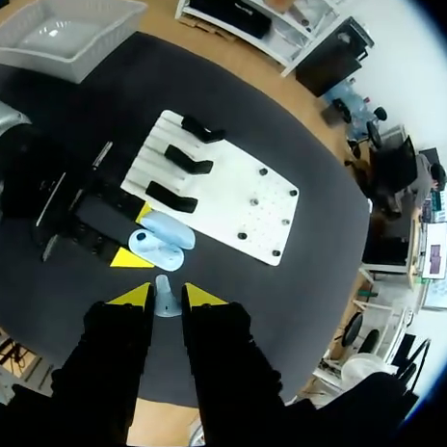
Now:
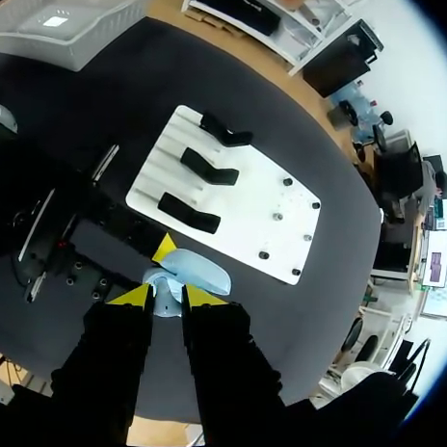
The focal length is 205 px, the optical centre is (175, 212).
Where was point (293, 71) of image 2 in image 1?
[285, 72]
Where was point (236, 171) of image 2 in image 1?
[211, 162]
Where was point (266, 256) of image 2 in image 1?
[244, 237]
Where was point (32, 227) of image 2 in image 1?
[48, 200]
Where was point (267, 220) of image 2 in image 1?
[244, 204]
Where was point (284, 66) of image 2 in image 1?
[277, 68]
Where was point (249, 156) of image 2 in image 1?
[225, 150]
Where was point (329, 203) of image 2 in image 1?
[307, 191]
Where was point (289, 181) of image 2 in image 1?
[264, 171]
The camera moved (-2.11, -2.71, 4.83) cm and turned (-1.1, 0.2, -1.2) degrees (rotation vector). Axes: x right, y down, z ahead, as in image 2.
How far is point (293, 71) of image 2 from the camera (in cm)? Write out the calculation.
In image 1: (285, 72)
Lens distortion: too large to triangulate
Estimated depth ≈ 127.3 cm
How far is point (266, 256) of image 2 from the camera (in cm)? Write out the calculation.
In image 1: (244, 237)
Lens distortion: too large to triangulate
Estimated depth ≈ 26.0 cm
